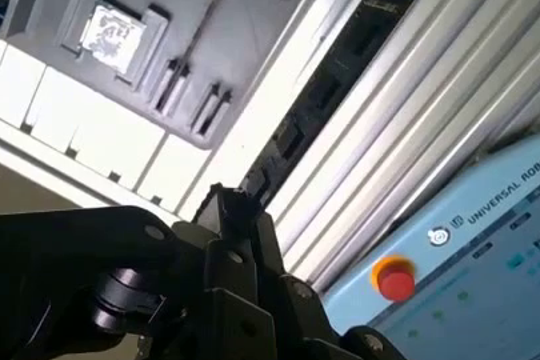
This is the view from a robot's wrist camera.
I need the width of the processor chip @ column 111, row 38.
3.7 centimeters

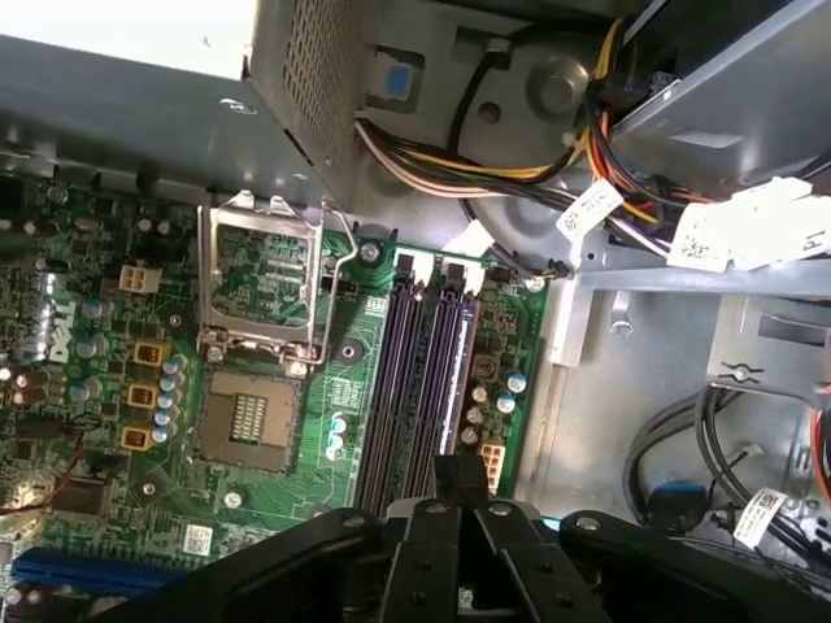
I need the width of the CPU socket @ column 249, row 414.
4.1 centimeters

